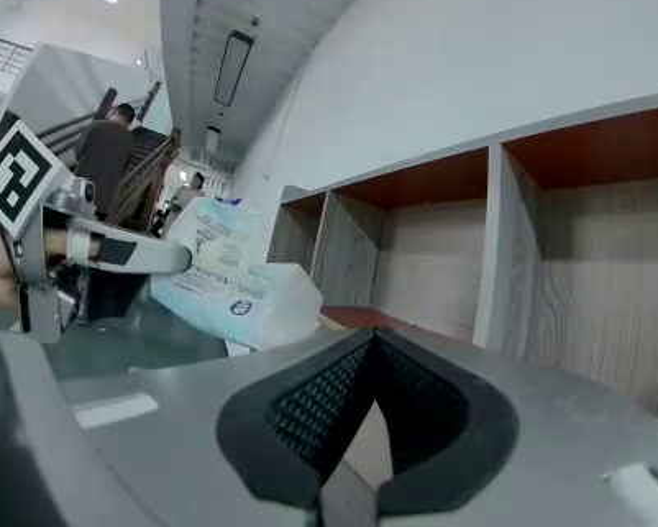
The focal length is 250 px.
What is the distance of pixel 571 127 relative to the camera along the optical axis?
4.25 inches

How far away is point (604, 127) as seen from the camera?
91 millimetres

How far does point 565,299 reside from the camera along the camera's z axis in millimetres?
196

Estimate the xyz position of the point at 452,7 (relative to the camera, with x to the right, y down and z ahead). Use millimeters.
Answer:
(286, -640, 364)

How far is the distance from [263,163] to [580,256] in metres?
2.127

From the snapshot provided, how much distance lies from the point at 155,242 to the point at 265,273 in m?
0.100

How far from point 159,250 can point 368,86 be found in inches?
30.44

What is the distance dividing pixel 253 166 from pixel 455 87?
2389 millimetres

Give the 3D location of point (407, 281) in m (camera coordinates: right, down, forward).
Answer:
(0.134, 0.034, 0.418)

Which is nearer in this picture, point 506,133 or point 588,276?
point 506,133

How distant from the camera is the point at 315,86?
1210 mm

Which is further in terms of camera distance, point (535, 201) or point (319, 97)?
point (319, 97)

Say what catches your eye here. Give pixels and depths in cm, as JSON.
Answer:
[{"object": "pack", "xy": [238, 284], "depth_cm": 19.8}]

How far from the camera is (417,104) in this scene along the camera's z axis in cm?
44.8

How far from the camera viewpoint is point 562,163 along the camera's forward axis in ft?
0.505

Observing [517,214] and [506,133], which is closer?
[506,133]

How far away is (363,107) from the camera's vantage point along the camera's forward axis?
26.20 inches

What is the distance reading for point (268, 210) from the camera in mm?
1428
